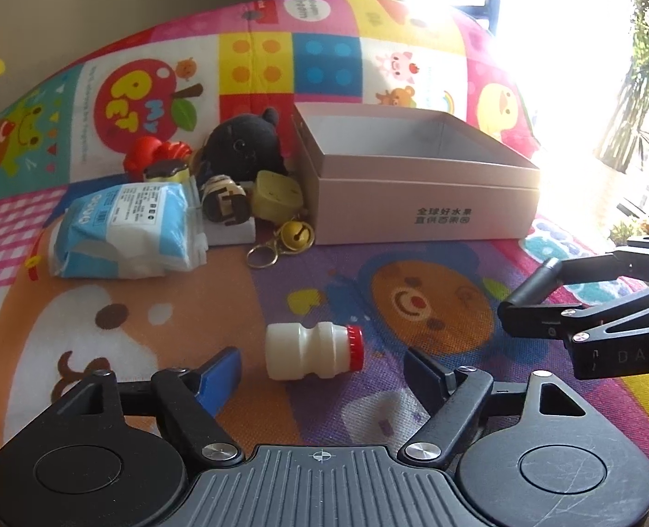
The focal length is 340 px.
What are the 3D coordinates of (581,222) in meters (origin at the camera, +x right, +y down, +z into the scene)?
(0.317, -0.051, 0.336)

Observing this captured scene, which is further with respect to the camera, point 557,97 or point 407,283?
point 557,97

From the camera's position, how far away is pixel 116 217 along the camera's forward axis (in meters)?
0.19

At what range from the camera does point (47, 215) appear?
10.65 inches

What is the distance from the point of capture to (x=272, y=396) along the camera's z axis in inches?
5.86

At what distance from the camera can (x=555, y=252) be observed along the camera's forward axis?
0.867 feet

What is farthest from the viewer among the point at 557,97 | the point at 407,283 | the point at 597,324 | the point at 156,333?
the point at 557,97

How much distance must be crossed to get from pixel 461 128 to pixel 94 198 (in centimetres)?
37.7

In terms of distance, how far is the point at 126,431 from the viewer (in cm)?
6.0

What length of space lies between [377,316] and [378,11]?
19.63 inches

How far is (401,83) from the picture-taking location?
456 millimetres

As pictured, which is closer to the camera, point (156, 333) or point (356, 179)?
point (156, 333)

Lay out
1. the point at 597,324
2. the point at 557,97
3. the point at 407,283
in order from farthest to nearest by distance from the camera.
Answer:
the point at 557,97 → the point at 407,283 → the point at 597,324

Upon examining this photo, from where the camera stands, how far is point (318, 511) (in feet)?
0.15

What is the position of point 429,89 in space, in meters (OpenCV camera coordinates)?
(0.165, -0.272, 0.473)

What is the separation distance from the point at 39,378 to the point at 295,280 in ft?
0.56

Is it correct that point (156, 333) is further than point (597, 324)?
Yes

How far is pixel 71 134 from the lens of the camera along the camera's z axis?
1.058 ft

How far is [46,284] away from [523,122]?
762 millimetres

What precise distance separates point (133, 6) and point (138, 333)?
1248mm

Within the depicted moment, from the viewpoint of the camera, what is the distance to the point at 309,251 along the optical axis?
9.54 inches

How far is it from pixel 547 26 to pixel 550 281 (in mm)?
2680

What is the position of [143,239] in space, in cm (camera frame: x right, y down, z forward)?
(-10.8, -1.5, 18.6)
